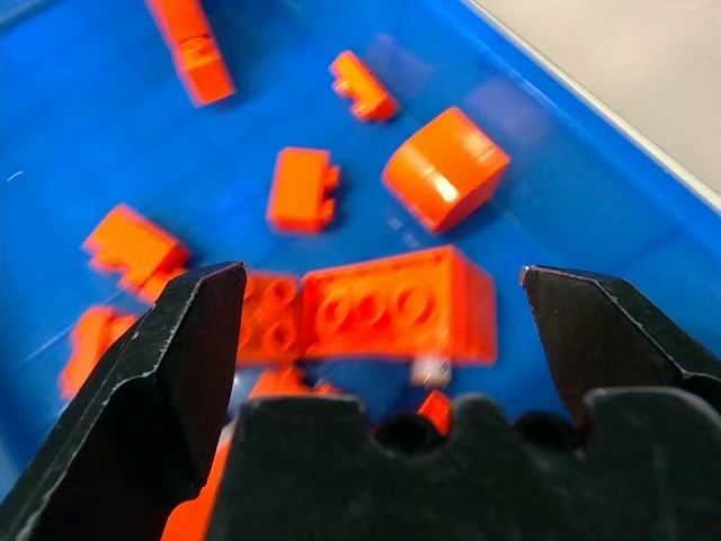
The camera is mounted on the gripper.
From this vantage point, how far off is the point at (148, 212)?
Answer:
Close to 18.5 cm.
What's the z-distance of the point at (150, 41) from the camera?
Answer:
Estimated at 21.9 cm.
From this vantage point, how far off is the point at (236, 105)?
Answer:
About 20.2 cm from the camera.
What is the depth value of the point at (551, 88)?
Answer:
18.6 cm, roughly.
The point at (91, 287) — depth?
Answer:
The depth is 17.4 cm.
